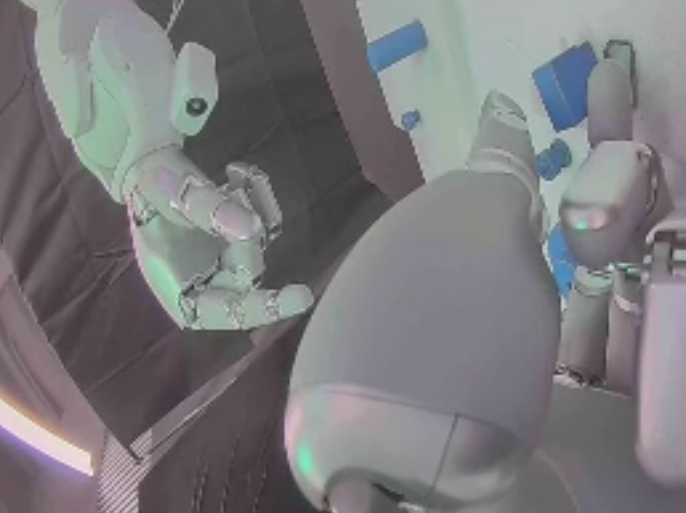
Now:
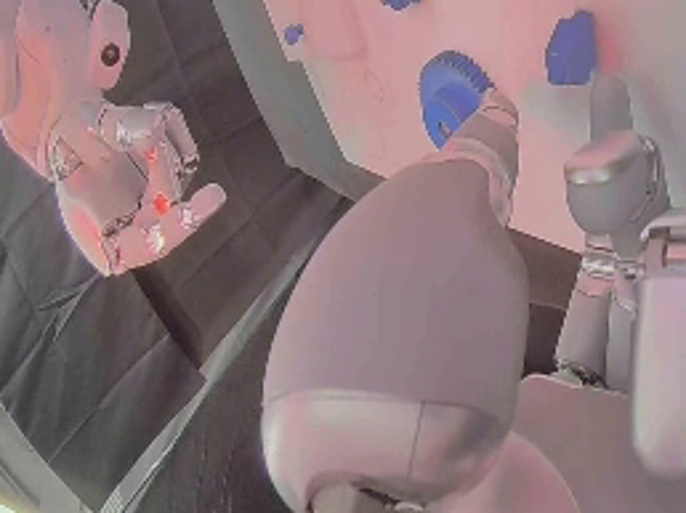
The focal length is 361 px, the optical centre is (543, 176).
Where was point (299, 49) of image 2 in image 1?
[413, 132]
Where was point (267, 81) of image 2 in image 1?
[356, 109]
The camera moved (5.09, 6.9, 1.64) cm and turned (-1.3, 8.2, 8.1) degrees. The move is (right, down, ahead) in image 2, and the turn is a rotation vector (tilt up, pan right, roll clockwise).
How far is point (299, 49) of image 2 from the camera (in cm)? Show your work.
In image 1: (413, 132)
Lens distortion: too large to triangulate
Depth ≈ 27.3 cm
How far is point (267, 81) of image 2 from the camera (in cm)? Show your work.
In image 1: (356, 109)
Lens distortion: too large to triangulate
Depth ≈ 45.4 cm
